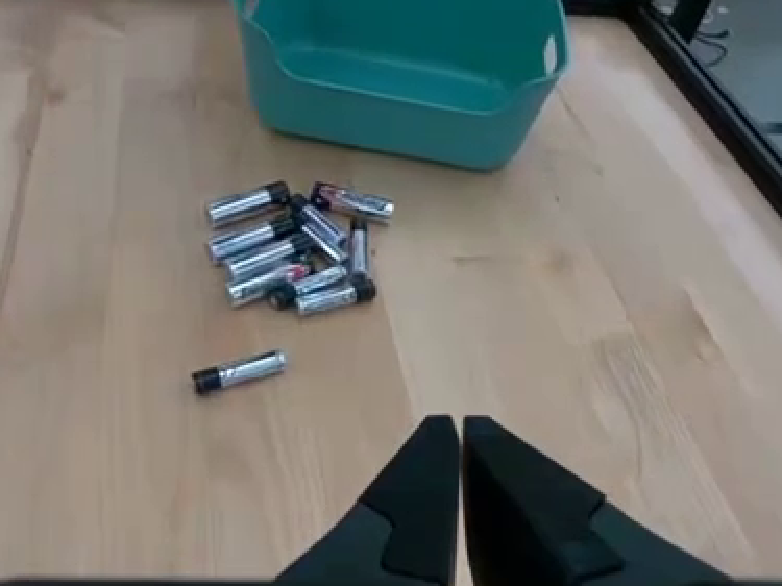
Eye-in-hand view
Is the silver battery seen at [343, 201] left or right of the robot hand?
Left.
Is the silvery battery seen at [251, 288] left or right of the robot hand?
Left.
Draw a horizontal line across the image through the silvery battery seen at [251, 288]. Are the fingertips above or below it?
Below.
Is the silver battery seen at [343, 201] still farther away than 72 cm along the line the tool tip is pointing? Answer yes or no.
No.
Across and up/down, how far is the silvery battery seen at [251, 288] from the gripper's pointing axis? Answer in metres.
0.086 m left, 0.048 m down.
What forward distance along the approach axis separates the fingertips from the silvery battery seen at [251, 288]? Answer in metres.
0.233 m.
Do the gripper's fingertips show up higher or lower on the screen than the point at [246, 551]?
Higher.
